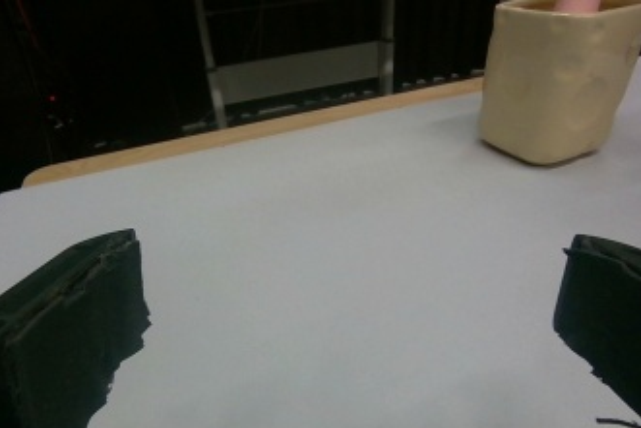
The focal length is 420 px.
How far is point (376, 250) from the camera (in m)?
0.263
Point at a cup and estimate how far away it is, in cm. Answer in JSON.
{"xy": [562, 82], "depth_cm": 28.9}
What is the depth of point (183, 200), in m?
0.332
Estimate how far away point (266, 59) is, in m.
1.674
